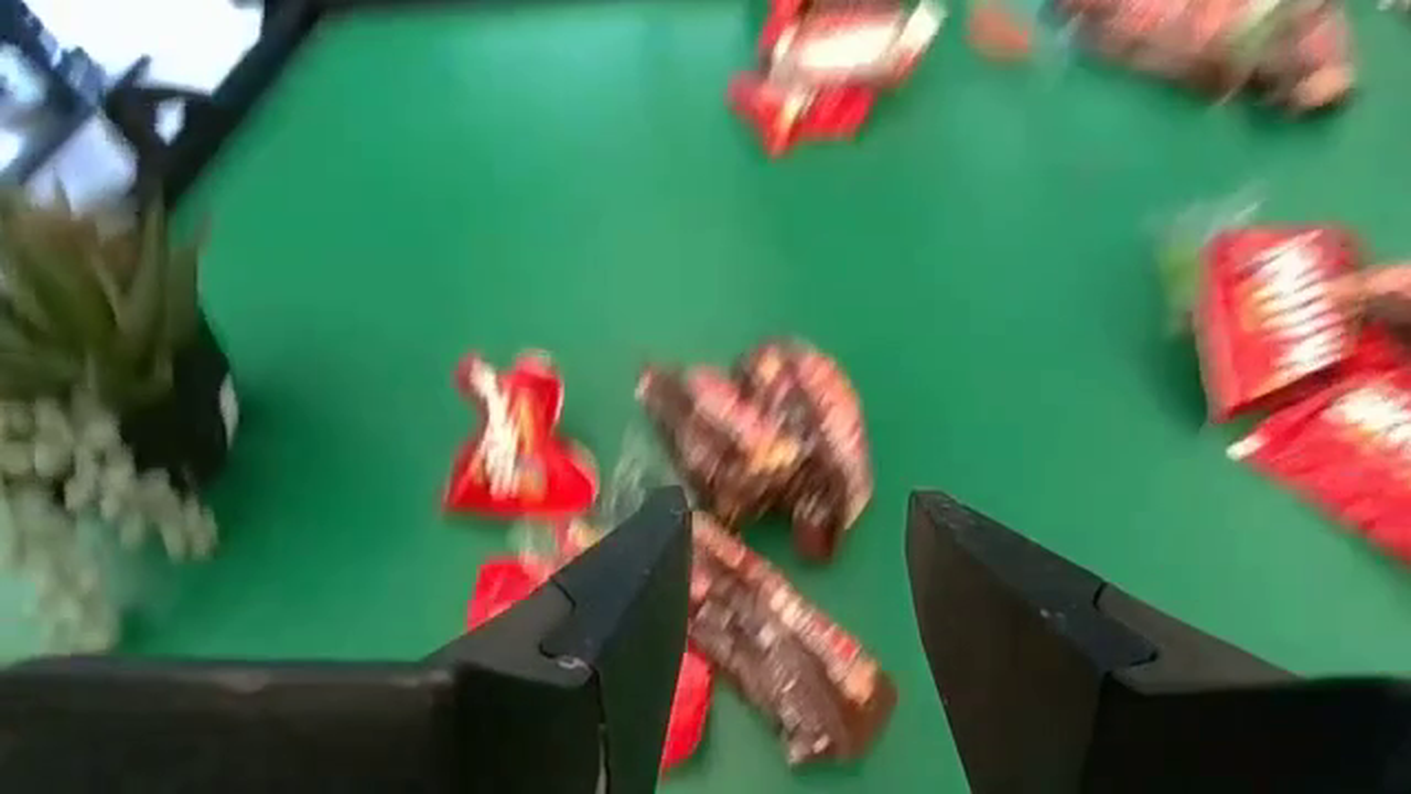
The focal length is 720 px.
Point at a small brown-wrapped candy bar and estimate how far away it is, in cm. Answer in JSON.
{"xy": [805, 673], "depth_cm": 20.6}
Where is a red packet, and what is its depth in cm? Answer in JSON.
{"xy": [1275, 338], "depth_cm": 24.6}
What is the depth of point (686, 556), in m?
0.10
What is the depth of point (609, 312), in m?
0.33
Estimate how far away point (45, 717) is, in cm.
3.6
